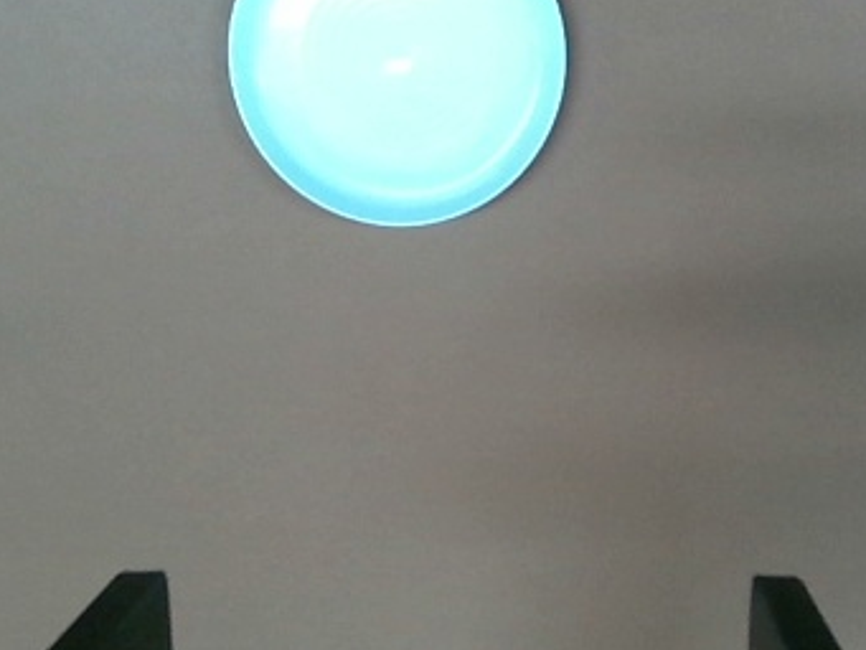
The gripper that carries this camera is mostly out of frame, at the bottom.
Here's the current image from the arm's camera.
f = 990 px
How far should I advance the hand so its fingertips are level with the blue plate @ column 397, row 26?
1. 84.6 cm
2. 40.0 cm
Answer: 2.
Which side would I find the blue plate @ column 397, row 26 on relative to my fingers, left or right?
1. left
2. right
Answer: 1.
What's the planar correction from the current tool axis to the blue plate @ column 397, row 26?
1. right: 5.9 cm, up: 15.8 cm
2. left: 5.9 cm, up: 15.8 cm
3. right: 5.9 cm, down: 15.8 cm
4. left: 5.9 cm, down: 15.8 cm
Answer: 2.
